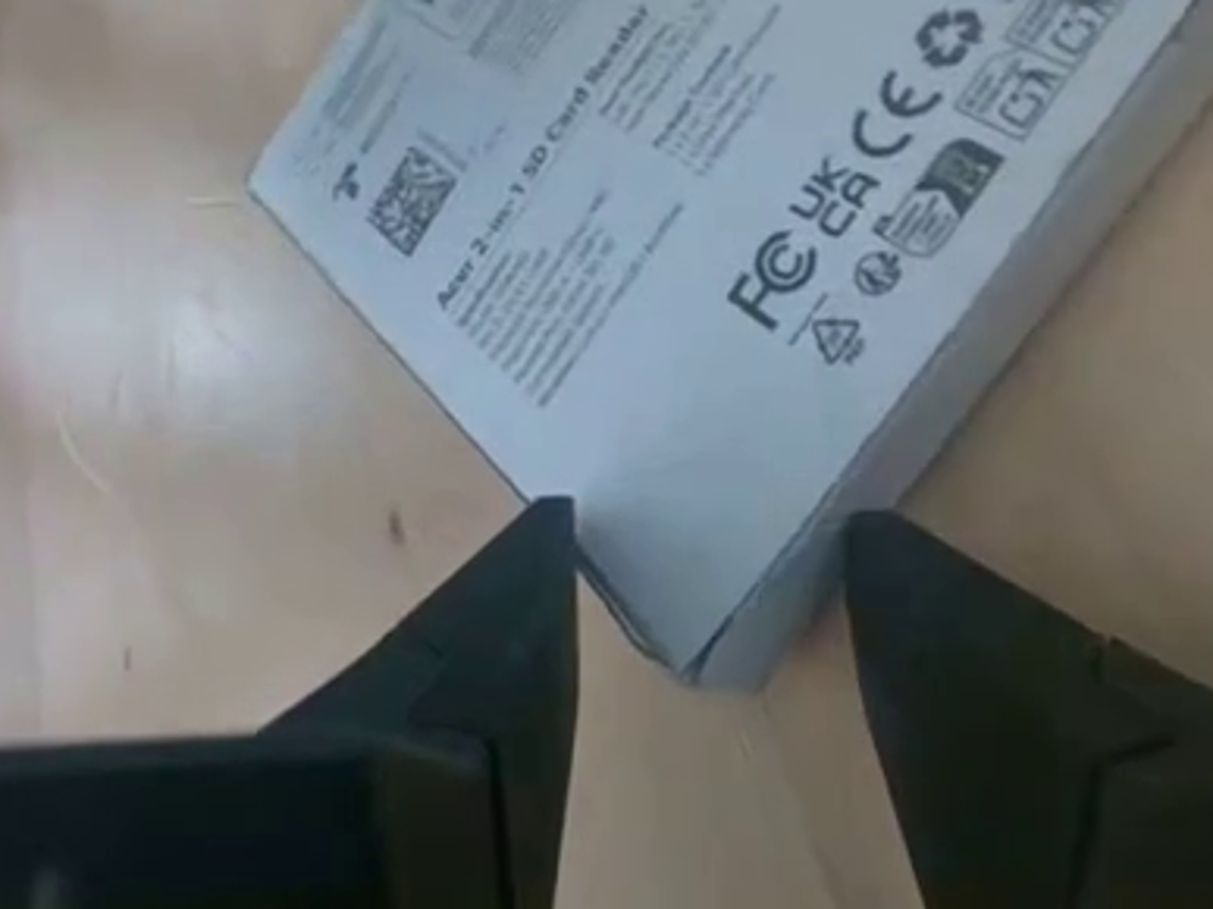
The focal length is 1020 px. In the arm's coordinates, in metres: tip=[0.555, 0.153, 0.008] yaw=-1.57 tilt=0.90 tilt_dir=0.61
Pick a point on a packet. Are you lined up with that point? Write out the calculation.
Packet: at (709, 653)
Going straight down, the gripper lands at: (752, 565)
Error right in the image ~ -0.001 m
Error up in the image ~ -0.010 m
Image right, in the arm's axes = (cos(yaw), sin(yaw)) = (cos(-1.57), sin(-1.57)) = (0.001, -1.000)
Image up, in the arm's axes = (-sin(yaw), cos(yaw)) = (1.000, 0.001)
Move = error right * image right + error up * image up = -0.001 * (0.001, -1.000) + (-0.010) * (1.000, 0.001) = (-0.010, 0.001) m
Goal = tip + move = (0.555, 0.153) + (-0.010, 0.001) = (0.545, 0.154) m
Length of the move = sqrt((-0.010)**2 + 0.001**2) = 0.010 m
Lined up (within 0.02 m)? 0.010 < 0.02, so yes
